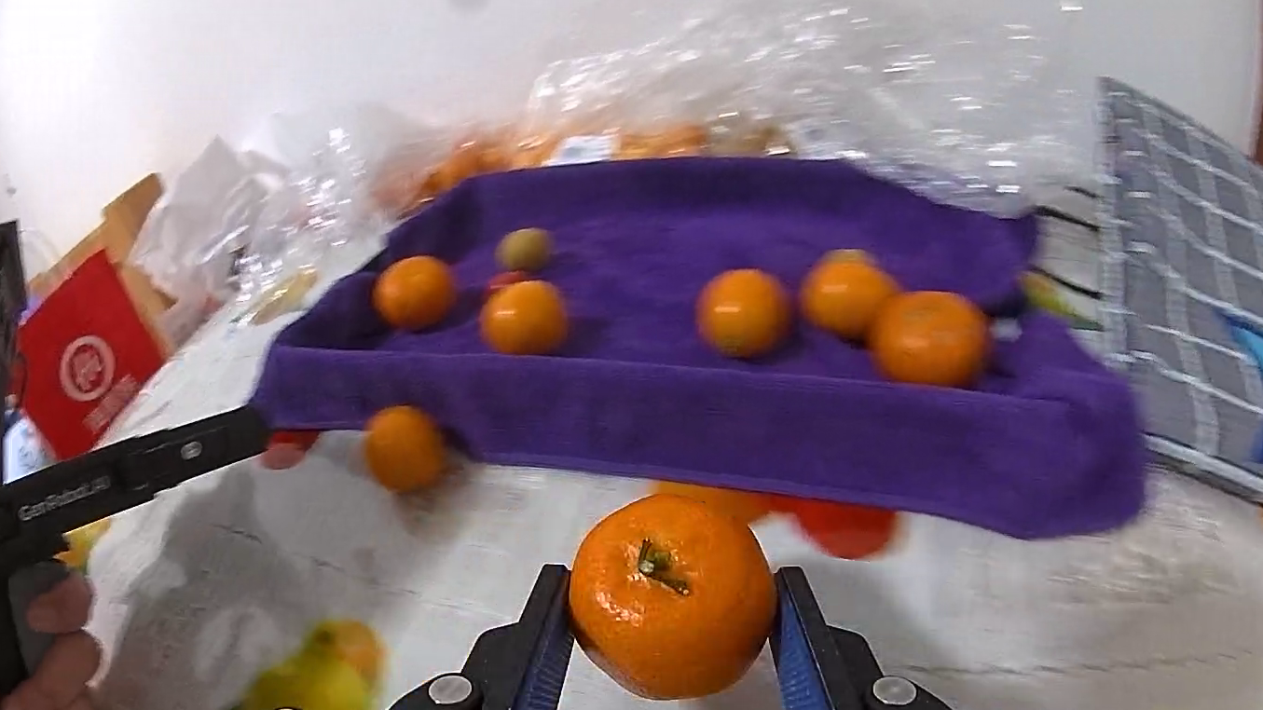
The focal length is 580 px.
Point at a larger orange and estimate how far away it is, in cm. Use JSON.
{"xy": [673, 589], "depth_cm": 9.8}
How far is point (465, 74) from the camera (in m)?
0.47
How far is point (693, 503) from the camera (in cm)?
11.4
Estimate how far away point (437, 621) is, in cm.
16.1
